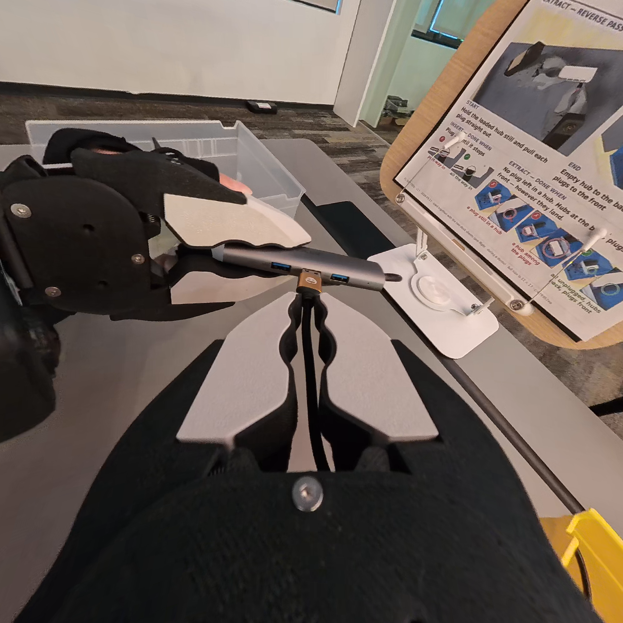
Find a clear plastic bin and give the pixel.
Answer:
(262, 168)

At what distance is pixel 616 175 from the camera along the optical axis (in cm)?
23.5

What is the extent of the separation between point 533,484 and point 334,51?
3.660 metres

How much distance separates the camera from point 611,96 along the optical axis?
23.2 centimetres

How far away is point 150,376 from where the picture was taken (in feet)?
0.926

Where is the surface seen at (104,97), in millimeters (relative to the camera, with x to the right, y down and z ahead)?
(-1579, -1637, 1999)

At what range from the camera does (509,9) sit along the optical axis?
27.3 cm

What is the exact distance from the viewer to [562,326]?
0.870ft

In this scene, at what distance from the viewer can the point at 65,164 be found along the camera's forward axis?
0.115 meters

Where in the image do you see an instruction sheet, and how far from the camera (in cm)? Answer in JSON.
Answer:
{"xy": [539, 168], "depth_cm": 26.9}

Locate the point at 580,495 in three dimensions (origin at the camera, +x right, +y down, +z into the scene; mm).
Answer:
(332, 226, 322)

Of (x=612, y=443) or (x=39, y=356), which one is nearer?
(x=39, y=356)

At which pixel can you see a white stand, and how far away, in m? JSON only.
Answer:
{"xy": [448, 303], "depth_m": 0.456}

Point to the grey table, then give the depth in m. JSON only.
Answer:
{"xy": [101, 354], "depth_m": 0.283}

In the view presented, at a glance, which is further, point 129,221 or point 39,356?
point 129,221

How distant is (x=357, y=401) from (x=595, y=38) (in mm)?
397

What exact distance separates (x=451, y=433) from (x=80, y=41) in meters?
2.934

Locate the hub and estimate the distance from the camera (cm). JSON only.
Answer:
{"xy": [354, 266], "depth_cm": 17.8}

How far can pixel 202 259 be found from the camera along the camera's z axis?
0.529ft

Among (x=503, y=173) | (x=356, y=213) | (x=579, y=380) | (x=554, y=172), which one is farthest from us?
(x=579, y=380)

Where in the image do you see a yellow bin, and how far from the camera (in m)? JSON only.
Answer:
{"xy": [593, 556], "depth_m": 0.215}

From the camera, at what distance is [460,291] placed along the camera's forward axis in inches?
19.21

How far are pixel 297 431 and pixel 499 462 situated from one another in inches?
9.99
